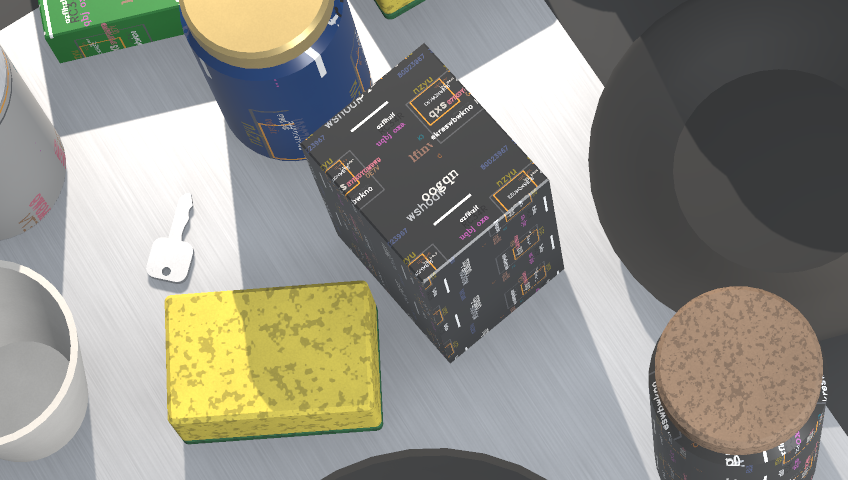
Operator: please estimate depth for the box at (437, 202)
[A] 5.6 meters [B] 1.9 meters [C] 3.3 meters [D] 1.1 meters
Robot: D
Operator: In this picture, how far from the camera is the sponge at (273, 362)?
[A] 1.8 meters [B] 1.2 meters
Robot: B
Operator: Estimate depth: the key at (173, 248).
[A] 1.3 meters [B] 2.0 meters
Robot: A
Operator: Can you tell how far the jar at (737, 390) is from the camera?
[A] 2.2 meters [B] 1.1 meters
Robot: B
Operator: What's the distance between the box at (437, 202) and the key at (173, 248)?
[A] 0.1 meters [B] 0.2 meters
Robot: B
Operator: what depth is pixel (566, 392) at
[A] 1.2 meters [B] 0.6 meters [C] 2.7 meters
Robot: A
